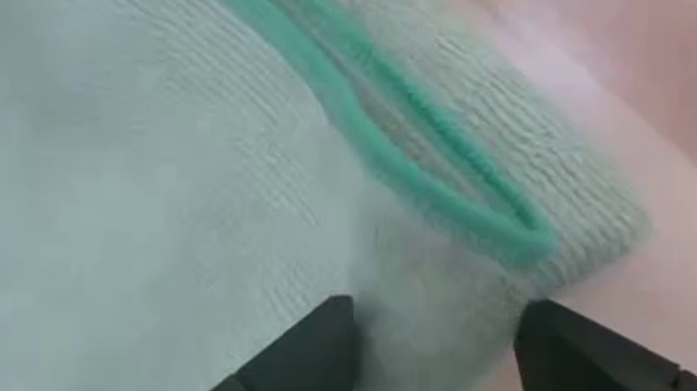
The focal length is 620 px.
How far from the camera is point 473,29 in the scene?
5.73 inches

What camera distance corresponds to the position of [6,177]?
0.166 metres

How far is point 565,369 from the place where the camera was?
3.29 inches

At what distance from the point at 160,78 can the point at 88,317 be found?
0.063 metres

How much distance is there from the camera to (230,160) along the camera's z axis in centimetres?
14.4

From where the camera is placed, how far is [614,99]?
138 millimetres

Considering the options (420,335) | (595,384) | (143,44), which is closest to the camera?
(595,384)

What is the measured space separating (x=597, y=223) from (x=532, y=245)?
0.016m

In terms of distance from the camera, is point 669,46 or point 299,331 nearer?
point 299,331

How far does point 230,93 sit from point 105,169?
39 mm

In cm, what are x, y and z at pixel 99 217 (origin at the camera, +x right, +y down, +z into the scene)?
(-6.2, 0.6, 15.6)

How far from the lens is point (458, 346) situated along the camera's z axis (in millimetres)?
126

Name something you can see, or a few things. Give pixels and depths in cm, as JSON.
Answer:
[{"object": "doubled hem", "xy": [498, 226], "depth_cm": 12.3}]

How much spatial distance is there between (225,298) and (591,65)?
10.1 cm

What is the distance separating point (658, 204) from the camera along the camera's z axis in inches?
5.31

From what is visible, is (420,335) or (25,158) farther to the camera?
(25,158)

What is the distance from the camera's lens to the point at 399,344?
0.126m

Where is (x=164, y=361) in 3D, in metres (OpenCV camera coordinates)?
(-0.044, 0.040, 0.149)
